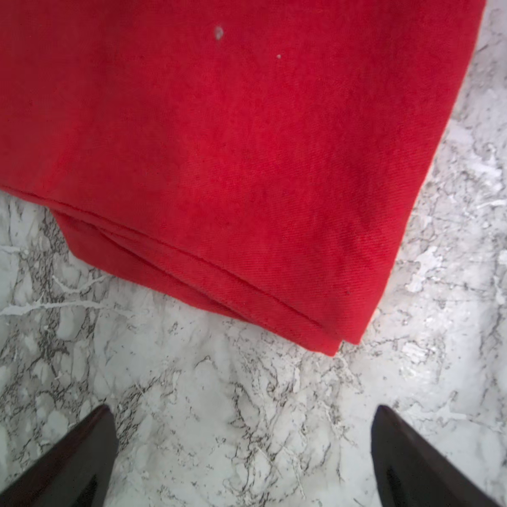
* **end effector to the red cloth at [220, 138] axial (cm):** 12.4
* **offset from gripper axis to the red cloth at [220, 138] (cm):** 1.0 left, 7.1 up
